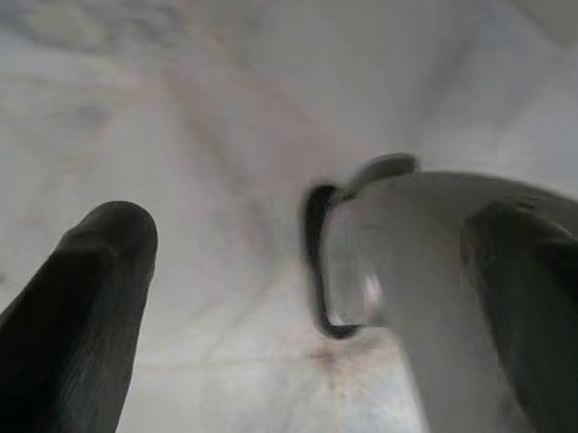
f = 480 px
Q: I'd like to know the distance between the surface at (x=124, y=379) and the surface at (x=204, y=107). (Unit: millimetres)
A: 520
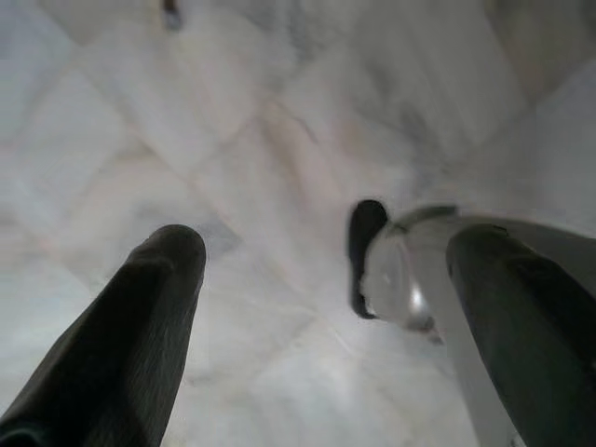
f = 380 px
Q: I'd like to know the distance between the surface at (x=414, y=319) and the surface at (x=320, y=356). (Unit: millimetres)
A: 397
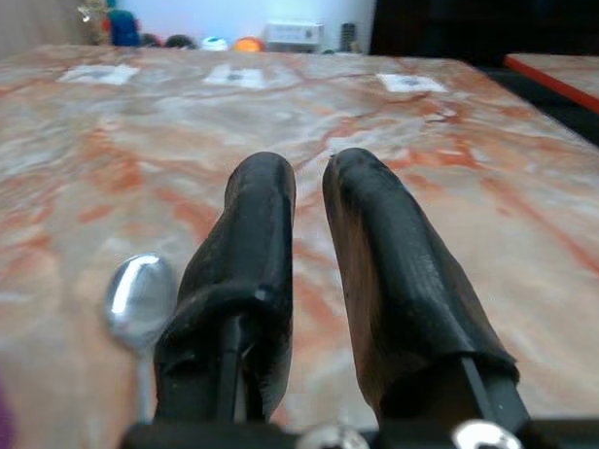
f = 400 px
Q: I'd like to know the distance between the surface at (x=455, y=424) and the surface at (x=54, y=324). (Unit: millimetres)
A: 218
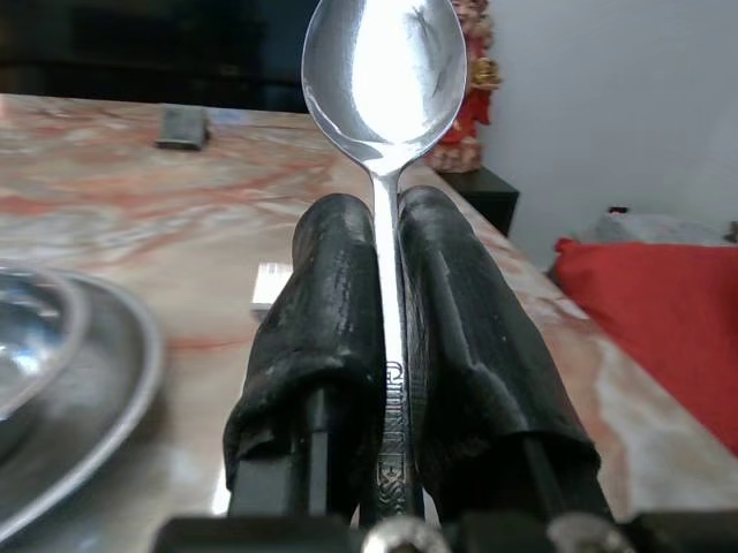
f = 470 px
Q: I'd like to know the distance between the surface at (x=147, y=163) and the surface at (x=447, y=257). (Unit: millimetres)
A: 566
